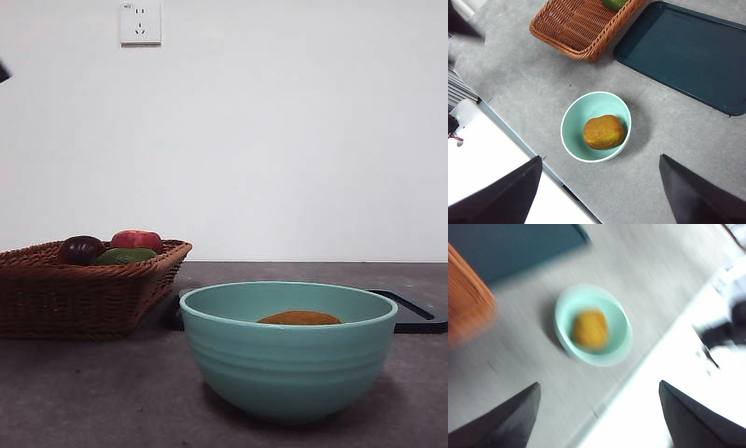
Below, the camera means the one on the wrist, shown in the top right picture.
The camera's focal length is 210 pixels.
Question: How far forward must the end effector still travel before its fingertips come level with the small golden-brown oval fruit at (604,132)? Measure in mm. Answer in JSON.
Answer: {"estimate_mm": 197}

